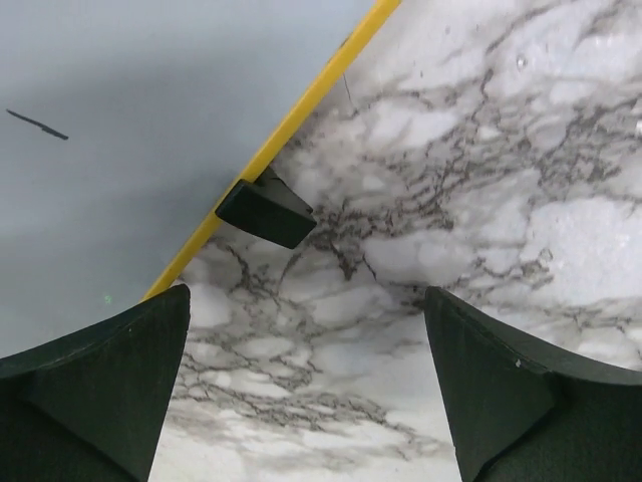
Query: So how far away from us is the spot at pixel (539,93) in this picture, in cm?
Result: 12.5 cm
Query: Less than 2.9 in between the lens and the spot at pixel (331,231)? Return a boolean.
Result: false
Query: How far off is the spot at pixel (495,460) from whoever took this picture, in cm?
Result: 8.8 cm
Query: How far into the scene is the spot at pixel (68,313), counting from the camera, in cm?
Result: 16.5 cm
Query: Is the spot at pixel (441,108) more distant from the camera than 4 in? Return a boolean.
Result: true
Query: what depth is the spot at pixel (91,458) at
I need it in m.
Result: 0.087 m
